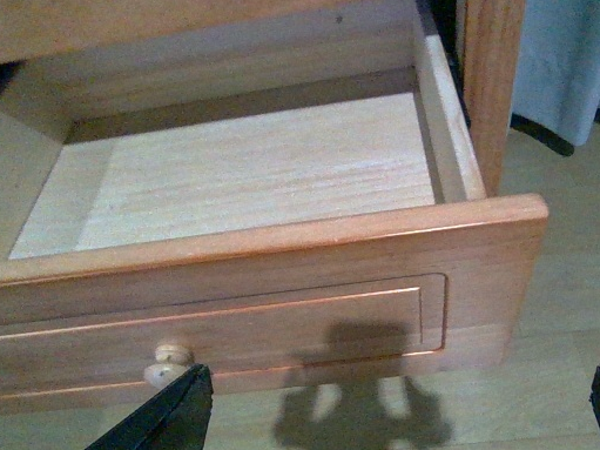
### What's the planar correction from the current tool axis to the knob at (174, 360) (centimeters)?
left: 11.2 centimeters and down: 10.0 centimeters

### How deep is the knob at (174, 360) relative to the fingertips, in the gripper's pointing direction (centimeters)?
12.6 centimeters

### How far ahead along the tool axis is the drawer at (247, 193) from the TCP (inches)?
11.2 inches

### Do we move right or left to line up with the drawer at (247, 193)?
left

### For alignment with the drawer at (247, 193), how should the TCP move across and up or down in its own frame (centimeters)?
left: 10.0 centimeters and down: 6.0 centimeters

